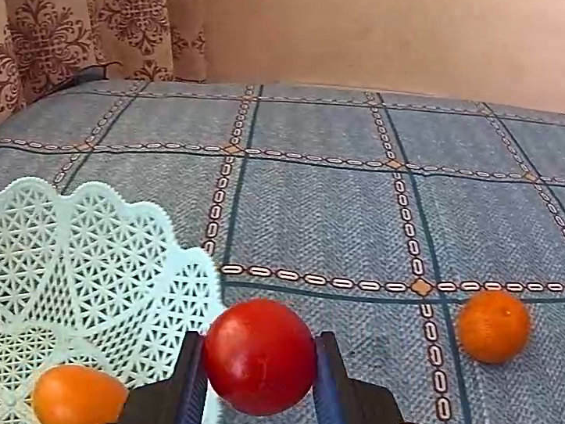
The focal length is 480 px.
Q1. open gripper how much for the red tomato located at x=259, y=348? [millimetres] Number only.
A1. 28

Q2. The pale blue lattice basket located at x=37, y=277 and the red tomato located at x=259, y=348: which one is nearer to the camera?
A2. red tomato

Q3. The orange located at x=493, y=323 or the blue checked bedspread located at x=367, y=210, farther from camera?
A3. blue checked bedspread

